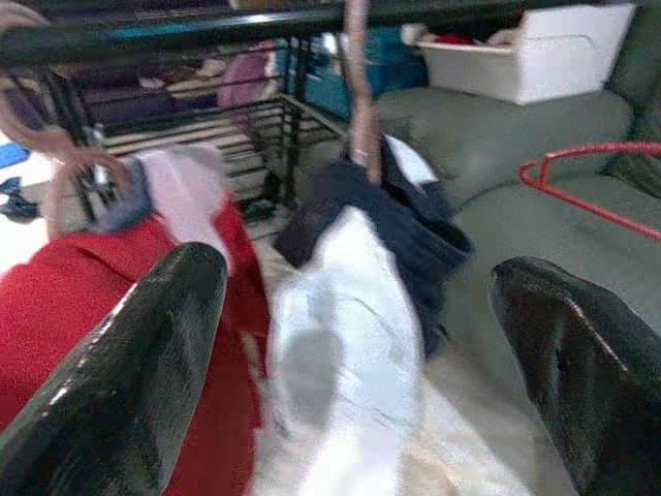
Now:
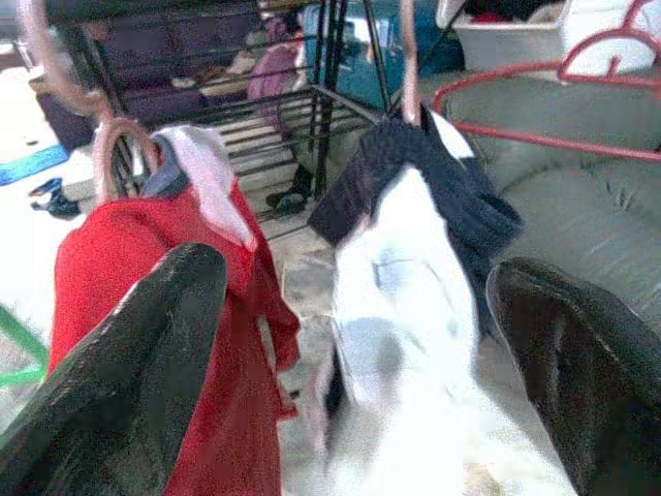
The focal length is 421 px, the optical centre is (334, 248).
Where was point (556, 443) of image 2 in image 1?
on the gripper
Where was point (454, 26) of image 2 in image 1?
[419, 44]
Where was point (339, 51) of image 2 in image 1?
[308, 61]
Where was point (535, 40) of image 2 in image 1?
[493, 62]
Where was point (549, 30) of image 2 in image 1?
[506, 53]
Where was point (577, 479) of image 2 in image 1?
on the gripper
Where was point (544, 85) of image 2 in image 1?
[503, 104]
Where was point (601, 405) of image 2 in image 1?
on the gripper
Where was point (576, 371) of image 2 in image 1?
on the gripper
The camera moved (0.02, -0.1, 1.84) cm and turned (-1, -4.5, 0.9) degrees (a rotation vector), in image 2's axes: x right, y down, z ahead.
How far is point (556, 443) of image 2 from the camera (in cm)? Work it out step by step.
In image 1: it moves with the camera, so can't triangulate
Estimated depth ≈ 7.6 cm
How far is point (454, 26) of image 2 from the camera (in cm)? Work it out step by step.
In image 1: (419, 44)
Lens distortion: small
Corrected for the turn = (419, 44) rotated by (1, 4.5, -0.9) degrees = (452, 29)
Shift in y = 29 - 26 = 3 px, too small to triangulate
Estimated depth ≈ 97.0 cm
